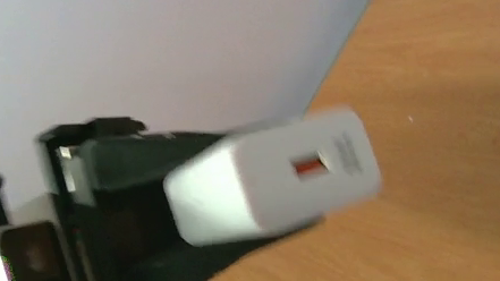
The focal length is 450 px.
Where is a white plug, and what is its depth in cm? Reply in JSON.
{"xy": [264, 182], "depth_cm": 11.9}
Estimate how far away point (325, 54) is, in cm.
78.3
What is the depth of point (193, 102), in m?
0.696
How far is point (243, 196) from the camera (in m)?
0.117
